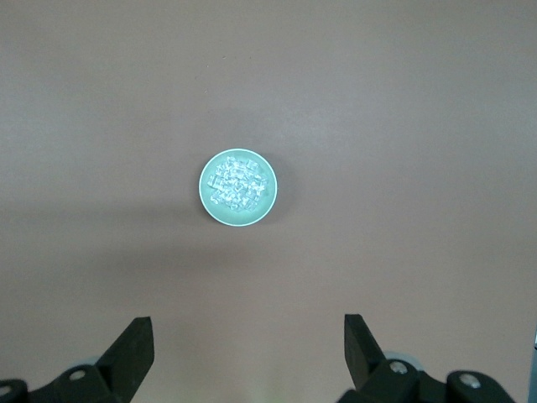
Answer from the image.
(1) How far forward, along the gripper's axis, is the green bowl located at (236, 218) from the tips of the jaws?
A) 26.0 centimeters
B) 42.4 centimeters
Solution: B)
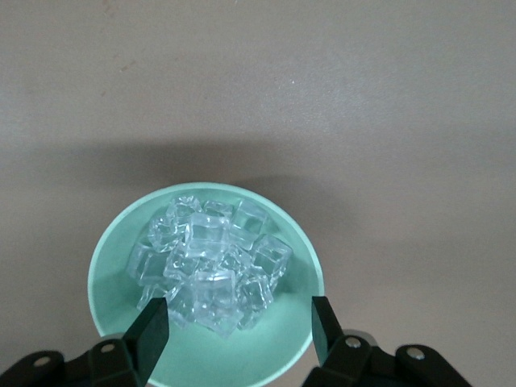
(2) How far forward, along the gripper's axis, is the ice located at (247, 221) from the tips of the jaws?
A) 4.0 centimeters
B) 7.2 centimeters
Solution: A)
